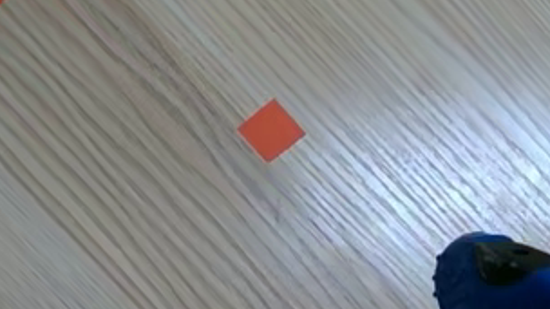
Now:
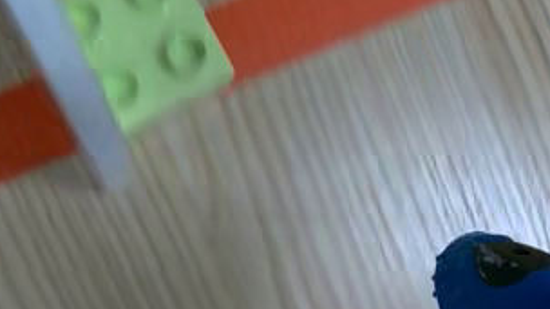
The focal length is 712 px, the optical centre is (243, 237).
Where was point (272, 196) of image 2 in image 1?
out of view
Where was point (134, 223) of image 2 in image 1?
out of view
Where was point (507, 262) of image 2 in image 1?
on the gripper
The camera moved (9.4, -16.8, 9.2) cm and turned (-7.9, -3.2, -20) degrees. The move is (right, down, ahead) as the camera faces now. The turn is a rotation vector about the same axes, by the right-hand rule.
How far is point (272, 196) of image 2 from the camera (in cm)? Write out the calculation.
In image 1: out of view, so can't triangulate
Estimated depth ≈ 18.0 cm
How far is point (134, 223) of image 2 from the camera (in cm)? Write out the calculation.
In image 1: out of view, so can't triangulate
Estimated depth ≈ 17.7 cm
